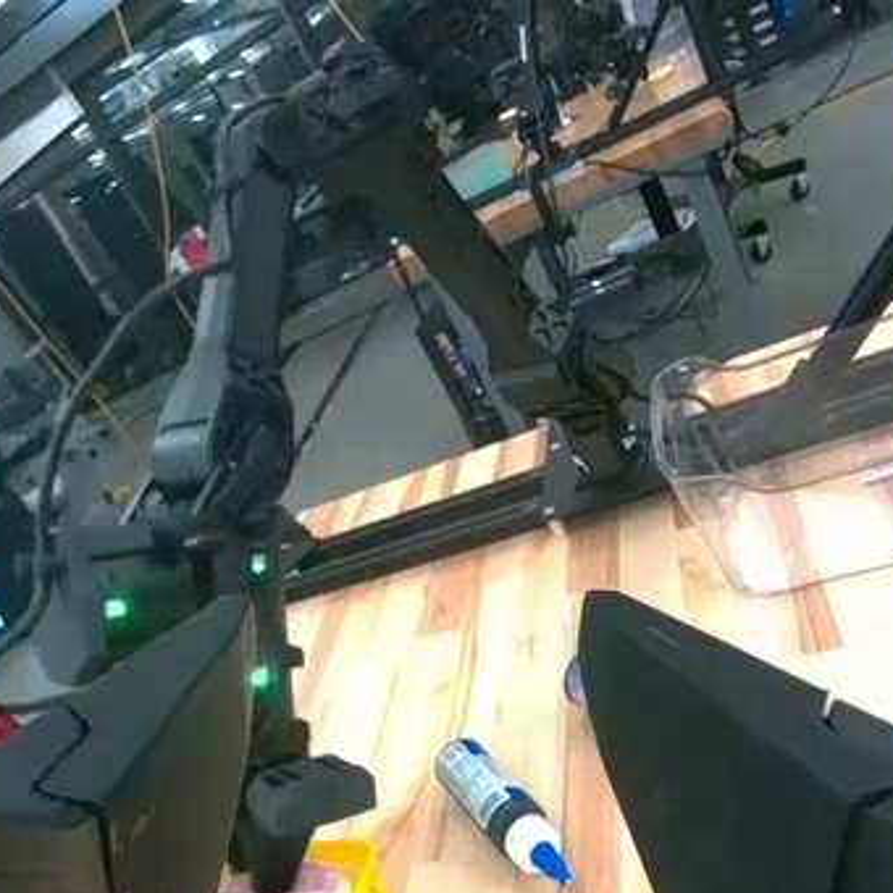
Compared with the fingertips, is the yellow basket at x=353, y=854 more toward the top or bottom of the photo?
Bottom.
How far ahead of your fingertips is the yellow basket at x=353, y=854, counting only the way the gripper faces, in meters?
0.280 meters.
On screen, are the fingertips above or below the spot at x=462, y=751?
Above.
